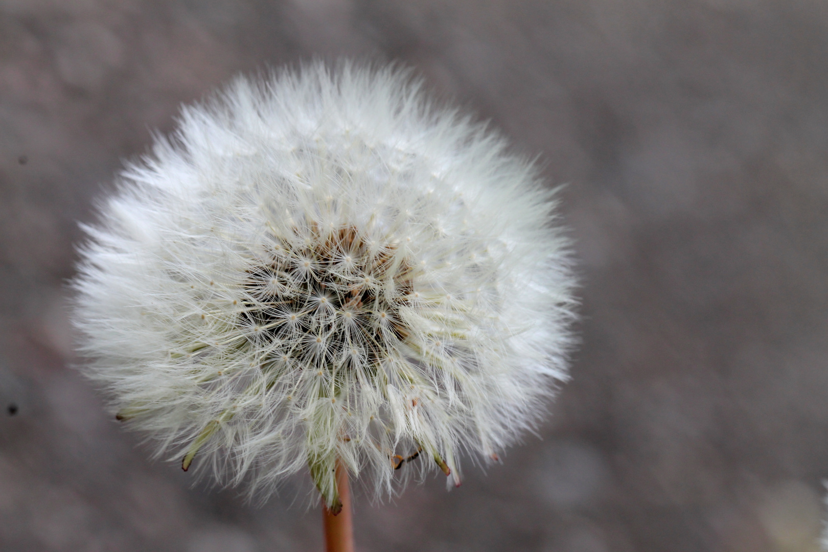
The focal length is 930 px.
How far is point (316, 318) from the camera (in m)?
0.080
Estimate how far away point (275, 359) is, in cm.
8.0
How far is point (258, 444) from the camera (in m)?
0.079
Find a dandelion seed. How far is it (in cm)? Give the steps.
Pixel: (326, 287)
Opposite edges: (73, 283), (570, 287)
Size in pixels = √((570 - 73)² + (287 - 283)²) = 497 px
Physical size ≈ 4.4 cm
Distance from the camera = focal length × physical size / size in pixels = 930 × 4.4 / 497 = 8.2 cm
